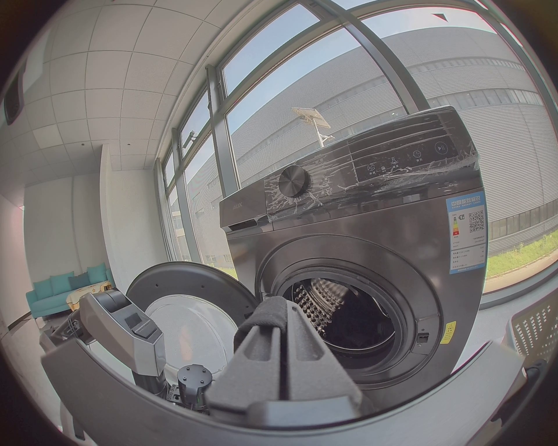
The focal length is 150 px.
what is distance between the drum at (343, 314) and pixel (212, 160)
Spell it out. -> one hundred ninety-six centimetres
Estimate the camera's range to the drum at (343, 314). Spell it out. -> forty-nine centimetres
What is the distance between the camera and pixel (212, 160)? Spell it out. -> one hundred seventy centimetres
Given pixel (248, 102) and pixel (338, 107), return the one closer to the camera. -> pixel (338, 107)
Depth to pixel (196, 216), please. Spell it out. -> two hundred fifteen centimetres
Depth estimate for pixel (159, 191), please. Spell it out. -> two hundred eighty-nine centimetres
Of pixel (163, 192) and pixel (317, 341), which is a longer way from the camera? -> pixel (163, 192)
